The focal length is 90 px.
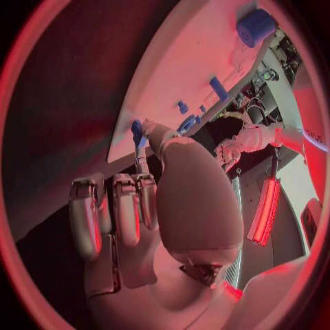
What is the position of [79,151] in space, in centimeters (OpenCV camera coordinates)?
(-10.4, -1.4, 8.9)

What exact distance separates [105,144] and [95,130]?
3.5 centimetres

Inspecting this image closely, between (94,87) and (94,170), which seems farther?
(94,170)

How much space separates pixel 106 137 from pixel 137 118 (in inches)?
1.92

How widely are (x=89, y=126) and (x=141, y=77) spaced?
0.07m

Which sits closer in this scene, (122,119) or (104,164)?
(122,119)

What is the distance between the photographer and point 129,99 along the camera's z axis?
81 millimetres

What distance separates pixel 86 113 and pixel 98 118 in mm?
16

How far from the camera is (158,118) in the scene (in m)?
0.14

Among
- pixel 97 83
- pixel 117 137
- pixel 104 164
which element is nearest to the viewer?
pixel 97 83

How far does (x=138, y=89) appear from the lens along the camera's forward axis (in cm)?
7.4

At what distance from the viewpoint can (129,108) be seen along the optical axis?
0.296ft

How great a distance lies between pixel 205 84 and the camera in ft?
0.41

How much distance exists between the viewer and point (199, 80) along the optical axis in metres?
0.10

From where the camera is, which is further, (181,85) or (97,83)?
(181,85)

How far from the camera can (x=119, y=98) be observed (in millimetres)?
78

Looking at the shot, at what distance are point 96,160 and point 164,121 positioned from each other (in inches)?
5.21

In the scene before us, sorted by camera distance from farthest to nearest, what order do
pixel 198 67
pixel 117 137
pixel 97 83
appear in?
pixel 117 137, pixel 198 67, pixel 97 83

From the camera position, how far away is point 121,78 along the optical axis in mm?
62

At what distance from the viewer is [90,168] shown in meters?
0.14

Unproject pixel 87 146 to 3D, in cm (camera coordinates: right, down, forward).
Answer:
(-9.6, -1.9, 9.6)

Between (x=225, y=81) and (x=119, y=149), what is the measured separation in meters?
0.28

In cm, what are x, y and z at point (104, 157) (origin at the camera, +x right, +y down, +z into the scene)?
(-10.4, -1.1, 14.6)
